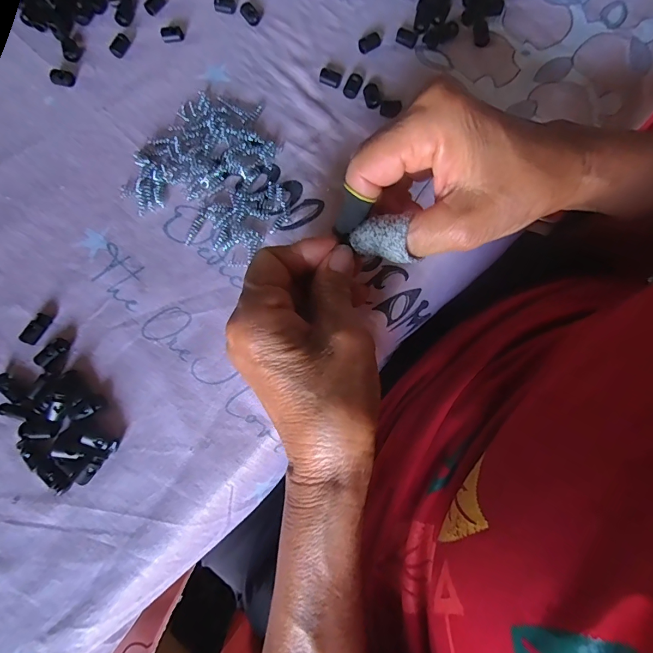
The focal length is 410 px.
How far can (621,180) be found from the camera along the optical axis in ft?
0.684

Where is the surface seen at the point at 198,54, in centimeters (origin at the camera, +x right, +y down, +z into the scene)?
(-9.6, -20.3, 30.4)

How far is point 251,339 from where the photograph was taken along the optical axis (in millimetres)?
184

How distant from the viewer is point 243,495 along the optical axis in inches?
10.20

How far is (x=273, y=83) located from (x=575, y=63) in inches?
8.71

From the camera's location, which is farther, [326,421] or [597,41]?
[597,41]

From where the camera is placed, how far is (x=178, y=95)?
0.300 metres

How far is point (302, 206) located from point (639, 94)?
0.277 metres

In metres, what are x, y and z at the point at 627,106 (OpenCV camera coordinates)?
(0.232, -0.170, 0.314)

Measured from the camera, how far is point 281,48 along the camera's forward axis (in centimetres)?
30.6

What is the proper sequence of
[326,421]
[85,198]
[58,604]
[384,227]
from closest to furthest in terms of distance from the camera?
[326,421]
[384,227]
[58,604]
[85,198]

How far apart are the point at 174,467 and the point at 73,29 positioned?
33.4 cm

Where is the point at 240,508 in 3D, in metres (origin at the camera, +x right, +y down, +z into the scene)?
(-0.055, 0.117, 0.261)

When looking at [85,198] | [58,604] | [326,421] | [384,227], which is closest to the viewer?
[326,421]

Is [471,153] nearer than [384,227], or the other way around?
[471,153]

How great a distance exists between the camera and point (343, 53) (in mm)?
304

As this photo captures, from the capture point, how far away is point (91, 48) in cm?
30.8

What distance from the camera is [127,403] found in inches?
10.05

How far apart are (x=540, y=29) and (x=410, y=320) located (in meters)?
0.242

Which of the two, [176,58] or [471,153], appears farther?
[176,58]

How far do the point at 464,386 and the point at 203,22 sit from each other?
32.7 cm

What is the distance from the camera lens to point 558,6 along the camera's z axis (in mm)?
307

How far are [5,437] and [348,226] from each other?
247 mm
